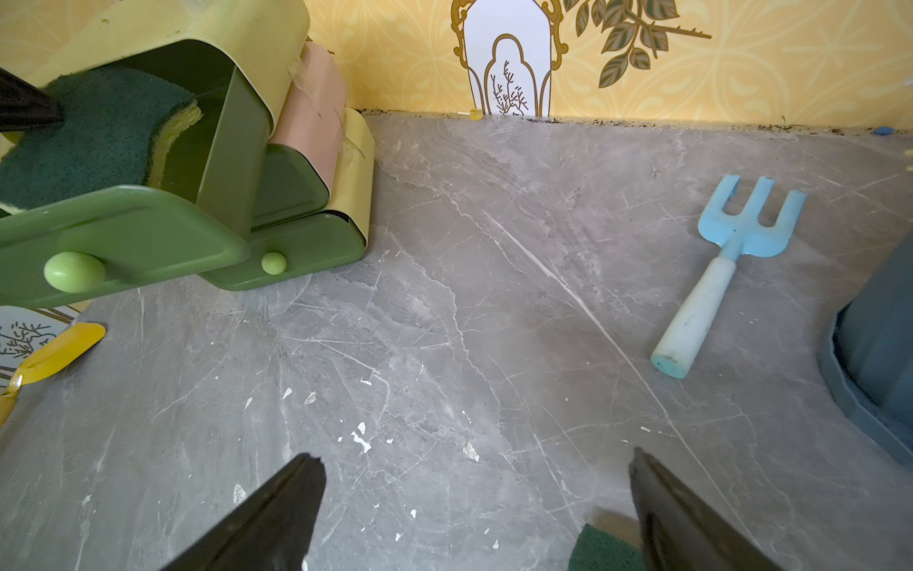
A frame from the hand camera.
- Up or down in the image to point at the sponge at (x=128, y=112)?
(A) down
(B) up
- B
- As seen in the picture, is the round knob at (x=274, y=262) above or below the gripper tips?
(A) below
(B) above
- B
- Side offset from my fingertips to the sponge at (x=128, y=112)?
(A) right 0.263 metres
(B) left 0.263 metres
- B
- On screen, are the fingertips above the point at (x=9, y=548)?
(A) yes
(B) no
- A
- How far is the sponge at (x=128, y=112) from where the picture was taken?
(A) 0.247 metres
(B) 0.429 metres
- A
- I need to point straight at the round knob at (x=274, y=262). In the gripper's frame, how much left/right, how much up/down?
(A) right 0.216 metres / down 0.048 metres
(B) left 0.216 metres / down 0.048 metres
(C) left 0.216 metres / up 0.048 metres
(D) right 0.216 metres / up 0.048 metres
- B
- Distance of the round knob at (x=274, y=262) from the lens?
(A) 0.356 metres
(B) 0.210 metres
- A
